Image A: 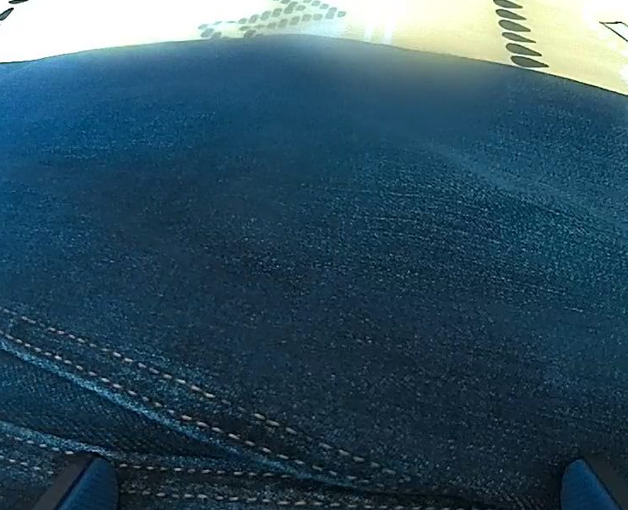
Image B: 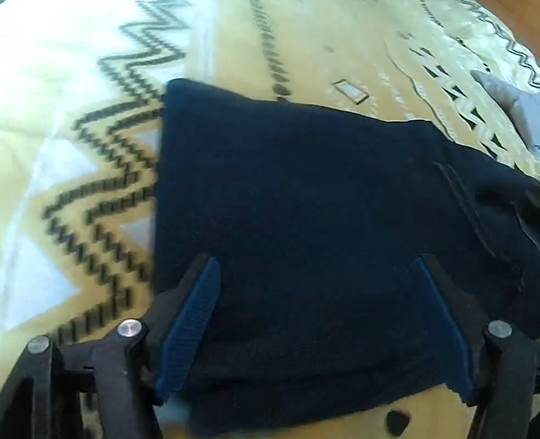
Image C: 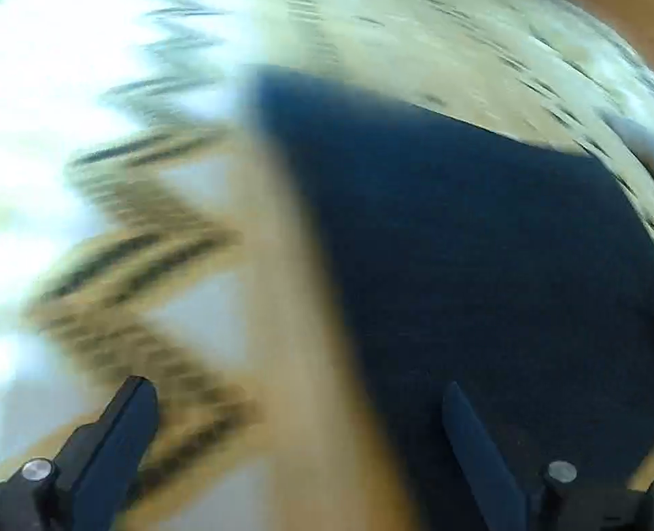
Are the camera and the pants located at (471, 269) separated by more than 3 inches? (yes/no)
Yes.
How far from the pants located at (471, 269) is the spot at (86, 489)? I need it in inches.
6.7 inches.
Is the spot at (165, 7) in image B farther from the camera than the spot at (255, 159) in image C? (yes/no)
Yes.
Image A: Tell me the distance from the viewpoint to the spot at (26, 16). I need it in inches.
13.5 inches.
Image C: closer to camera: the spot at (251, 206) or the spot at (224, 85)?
The spot at (251, 206).
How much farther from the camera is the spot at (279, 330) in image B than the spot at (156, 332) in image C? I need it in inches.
1.0 inches.
